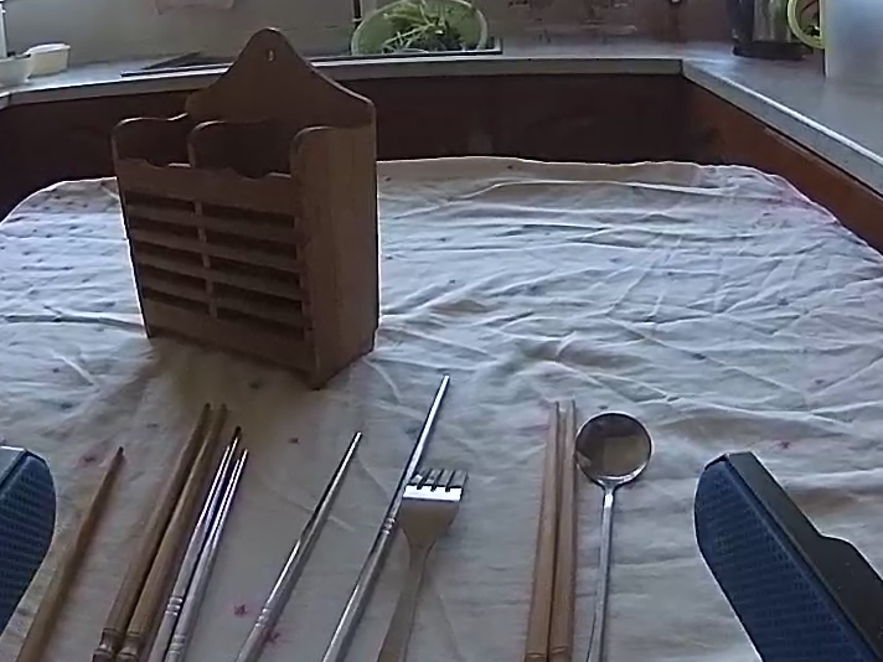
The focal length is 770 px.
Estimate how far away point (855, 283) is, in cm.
45.9
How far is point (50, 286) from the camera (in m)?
0.562
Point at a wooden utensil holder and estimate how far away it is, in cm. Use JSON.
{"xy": [253, 226], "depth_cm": 39.9}
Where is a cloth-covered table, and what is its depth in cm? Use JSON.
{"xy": [731, 275], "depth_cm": 50.4}
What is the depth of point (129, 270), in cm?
58.9
